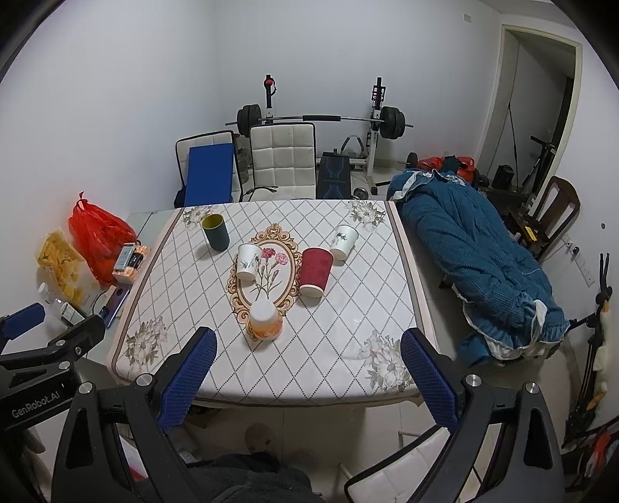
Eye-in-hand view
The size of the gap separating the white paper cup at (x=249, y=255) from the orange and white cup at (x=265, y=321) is 0.12 meters.
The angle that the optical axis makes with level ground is 47 degrees.
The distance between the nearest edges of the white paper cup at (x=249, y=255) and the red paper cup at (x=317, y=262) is 0.12 meters.
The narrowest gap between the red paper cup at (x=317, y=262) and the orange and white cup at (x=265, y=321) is 0.09 meters.
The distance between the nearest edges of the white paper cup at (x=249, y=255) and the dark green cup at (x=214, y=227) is 0.08 meters.
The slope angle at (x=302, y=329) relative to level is 0 degrees.
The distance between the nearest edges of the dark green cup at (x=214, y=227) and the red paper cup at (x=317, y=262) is 0.25 meters.
